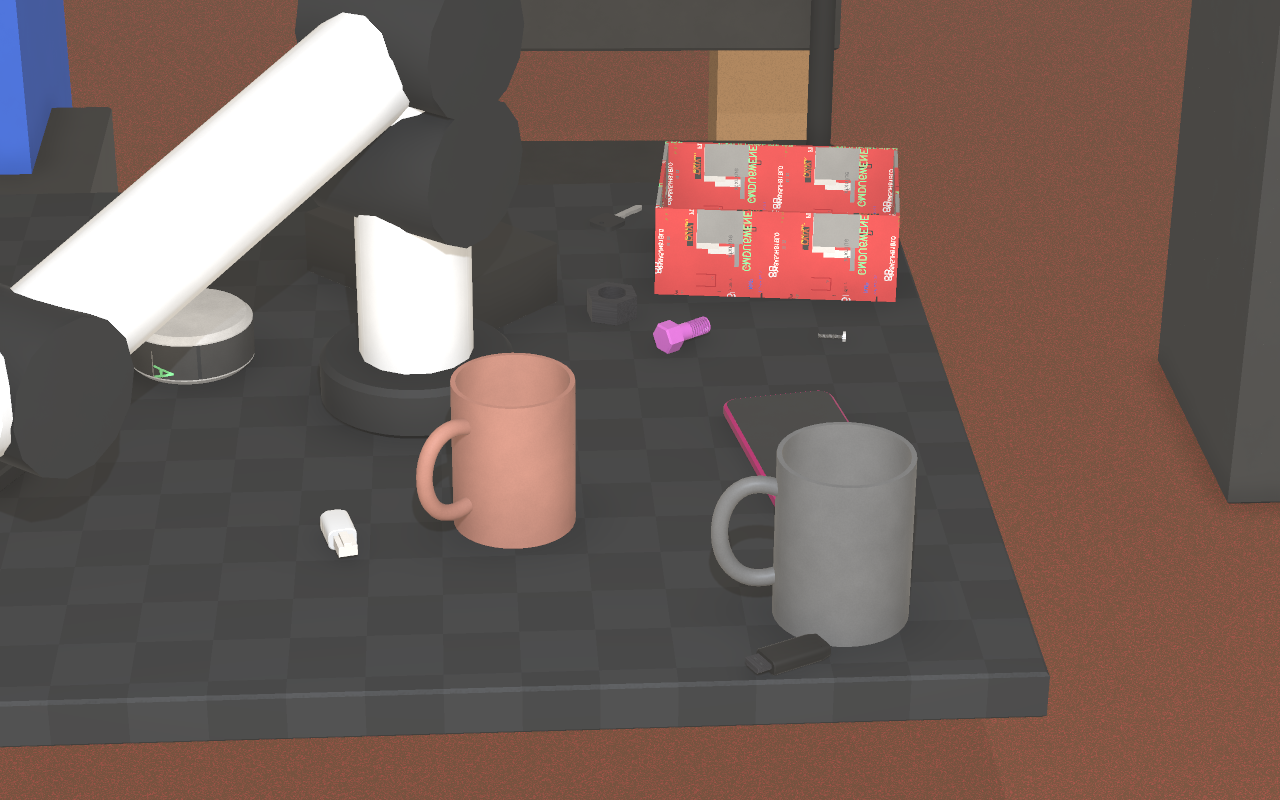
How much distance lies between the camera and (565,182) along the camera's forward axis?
131.18 inches

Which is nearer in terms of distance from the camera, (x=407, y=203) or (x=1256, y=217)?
(x=407, y=203)

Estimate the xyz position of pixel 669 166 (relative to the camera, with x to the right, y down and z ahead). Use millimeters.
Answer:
(22, -172, 2209)

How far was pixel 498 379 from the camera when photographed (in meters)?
1.83

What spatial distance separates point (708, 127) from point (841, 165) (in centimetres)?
233.5

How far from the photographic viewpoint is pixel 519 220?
7.338 feet

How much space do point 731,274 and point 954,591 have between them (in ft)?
1.39

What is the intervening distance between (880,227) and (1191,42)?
69.93 inches

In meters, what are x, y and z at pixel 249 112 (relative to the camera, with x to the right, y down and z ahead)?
(-0.233, -0.172, 1.786)

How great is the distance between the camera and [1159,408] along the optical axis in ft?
12.66

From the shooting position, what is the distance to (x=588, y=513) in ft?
6.04

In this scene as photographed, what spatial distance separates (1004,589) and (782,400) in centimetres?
25.7

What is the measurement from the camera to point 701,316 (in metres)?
2.09

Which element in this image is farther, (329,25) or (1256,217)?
(1256,217)

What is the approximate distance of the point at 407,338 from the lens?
1.92 metres

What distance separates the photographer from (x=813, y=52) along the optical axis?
11.069 feet

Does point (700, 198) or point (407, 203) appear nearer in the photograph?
point (407, 203)
